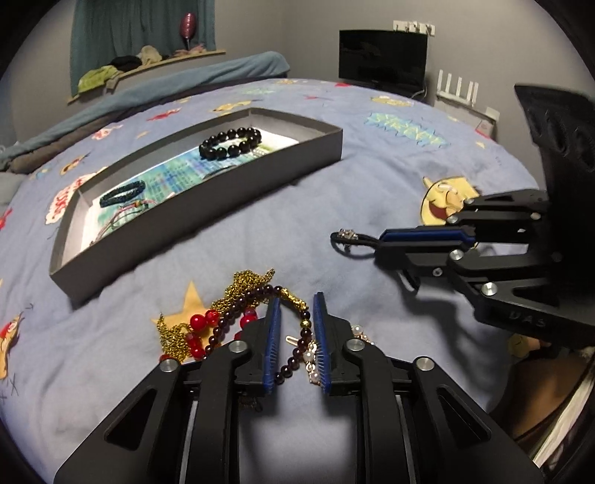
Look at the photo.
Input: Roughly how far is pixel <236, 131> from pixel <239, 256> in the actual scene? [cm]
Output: It's about 25.8 cm.
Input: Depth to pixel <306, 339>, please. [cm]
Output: 11.0 cm, roughly.
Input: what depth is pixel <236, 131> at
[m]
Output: The depth is 0.314 m.
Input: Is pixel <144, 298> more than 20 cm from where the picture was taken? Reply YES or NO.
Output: NO.
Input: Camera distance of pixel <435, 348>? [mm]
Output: Looks like 103 mm.
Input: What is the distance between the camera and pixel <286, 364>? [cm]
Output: It's about 10.2 cm away.
